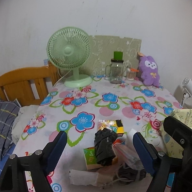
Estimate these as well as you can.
How far does the camera sit from the small jar located at (131,74)? Reply in plain English.
As far as I can tell, the small jar located at (131,74) is 0.608 metres from the camera.
Depth check: which is nearer the camera, the black rolled bag located at (104,146) or the flowered tablecloth located at (114,105)? Reply in plain English.
For the black rolled bag located at (104,146) versus the flowered tablecloth located at (114,105), closer to the camera is the black rolled bag.
In this picture, how far from the camera is the green desk fan located at (70,56)? Reply in plain English.
From where the picture was taken, the green desk fan located at (70,56) is about 0.422 metres away.
How far is the green desk fan located at (70,56) to the white roll located at (82,177)? Reply in plain English.
The distance separating the green desk fan located at (70,56) and the white roll located at (82,177) is roughly 0.444 metres.
